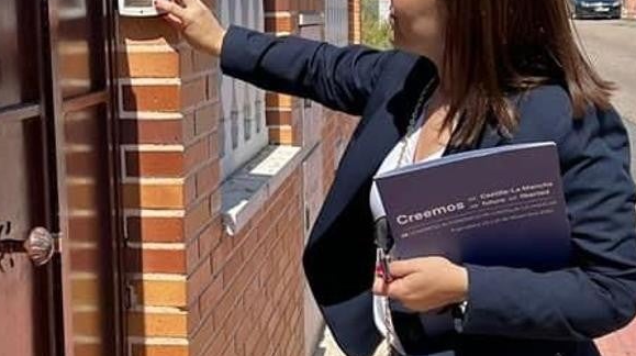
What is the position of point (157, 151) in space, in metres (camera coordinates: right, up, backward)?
(-0.37, 0.06, -2.60)

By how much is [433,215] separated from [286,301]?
2.75 meters

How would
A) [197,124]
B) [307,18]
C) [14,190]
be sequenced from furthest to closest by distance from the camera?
[307,18] > [197,124] > [14,190]

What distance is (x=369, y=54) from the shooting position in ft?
8.29

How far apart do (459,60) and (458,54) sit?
0.04 feet

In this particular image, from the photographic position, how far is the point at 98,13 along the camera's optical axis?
7.93 feet

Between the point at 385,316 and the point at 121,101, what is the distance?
0.79 m

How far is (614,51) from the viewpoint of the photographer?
28.3 metres

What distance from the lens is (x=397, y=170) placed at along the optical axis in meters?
1.98

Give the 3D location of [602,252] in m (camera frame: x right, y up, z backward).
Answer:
(0.48, -0.13, -2.02)

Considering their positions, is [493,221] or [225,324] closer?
[493,221]

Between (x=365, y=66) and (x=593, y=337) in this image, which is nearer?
(x=593, y=337)

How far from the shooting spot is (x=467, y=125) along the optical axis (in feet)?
6.86

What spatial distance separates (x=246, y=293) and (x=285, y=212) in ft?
3.46

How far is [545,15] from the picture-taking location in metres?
2.07

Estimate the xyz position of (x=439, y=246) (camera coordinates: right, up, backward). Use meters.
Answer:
(0.21, -0.12, -2.04)

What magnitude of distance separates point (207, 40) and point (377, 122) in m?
0.45

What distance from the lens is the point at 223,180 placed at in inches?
149

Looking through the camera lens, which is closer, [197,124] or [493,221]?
[493,221]

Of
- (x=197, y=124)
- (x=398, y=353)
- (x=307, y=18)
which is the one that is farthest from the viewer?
(x=307, y=18)

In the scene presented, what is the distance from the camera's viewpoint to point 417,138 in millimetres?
2256

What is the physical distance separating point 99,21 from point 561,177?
1.03 m

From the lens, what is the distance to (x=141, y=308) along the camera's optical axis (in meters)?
2.67
